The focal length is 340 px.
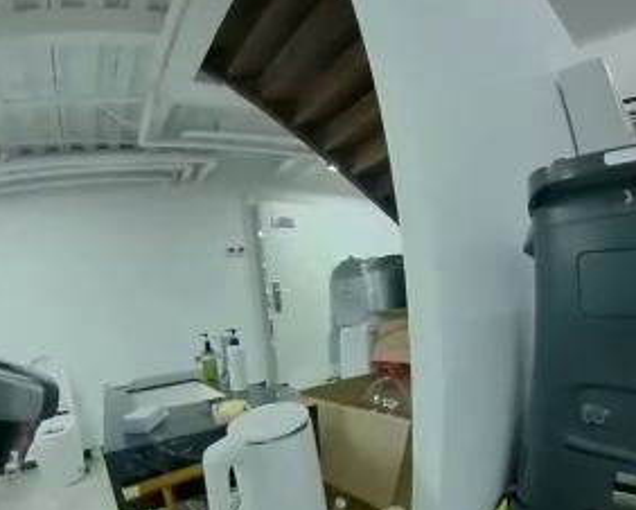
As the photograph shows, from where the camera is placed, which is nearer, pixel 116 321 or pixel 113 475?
pixel 113 475

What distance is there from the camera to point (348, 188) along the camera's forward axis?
4491mm

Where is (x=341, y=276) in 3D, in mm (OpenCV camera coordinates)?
(155, 135, 2282)

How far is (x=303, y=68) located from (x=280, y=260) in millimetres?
2011

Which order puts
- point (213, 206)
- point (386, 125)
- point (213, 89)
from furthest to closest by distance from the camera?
point (213, 206) → point (213, 89) → point (386, 125)

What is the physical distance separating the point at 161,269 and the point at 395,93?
2.797 meters

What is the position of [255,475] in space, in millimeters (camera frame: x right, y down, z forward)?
(-83, 304, 403)

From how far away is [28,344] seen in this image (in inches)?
88.90

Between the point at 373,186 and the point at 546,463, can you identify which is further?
the point at 373,186

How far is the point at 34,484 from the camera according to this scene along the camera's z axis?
168.7 cm

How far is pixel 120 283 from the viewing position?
2.835 metres

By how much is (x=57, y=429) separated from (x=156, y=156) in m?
2.412

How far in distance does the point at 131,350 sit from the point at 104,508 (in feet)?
4.842

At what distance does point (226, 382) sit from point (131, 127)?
102.26 inches

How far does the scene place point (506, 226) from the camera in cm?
99.0

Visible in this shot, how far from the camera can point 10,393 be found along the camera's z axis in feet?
0.453

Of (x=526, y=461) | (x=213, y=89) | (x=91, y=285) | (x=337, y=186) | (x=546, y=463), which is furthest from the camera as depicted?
(x=337, y=186)

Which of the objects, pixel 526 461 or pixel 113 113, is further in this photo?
pixel 113 113

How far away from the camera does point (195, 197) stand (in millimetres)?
3429

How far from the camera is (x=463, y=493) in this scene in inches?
28.76

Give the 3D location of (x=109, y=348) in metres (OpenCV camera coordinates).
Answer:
(-1.848, 0.733, 2.614)

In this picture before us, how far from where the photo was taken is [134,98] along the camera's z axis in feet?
7.900

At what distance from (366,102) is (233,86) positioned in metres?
0.854
